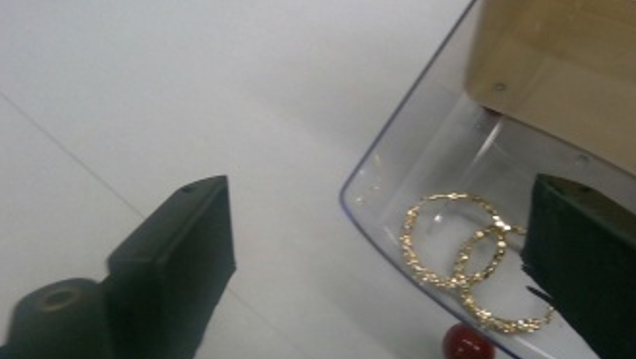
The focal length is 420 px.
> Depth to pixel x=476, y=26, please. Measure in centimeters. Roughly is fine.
16
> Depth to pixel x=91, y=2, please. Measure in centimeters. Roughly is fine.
32
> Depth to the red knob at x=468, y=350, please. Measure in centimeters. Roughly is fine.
13
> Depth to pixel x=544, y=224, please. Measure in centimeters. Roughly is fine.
9
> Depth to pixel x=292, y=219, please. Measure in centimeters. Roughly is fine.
21
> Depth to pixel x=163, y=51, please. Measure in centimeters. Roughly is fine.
28
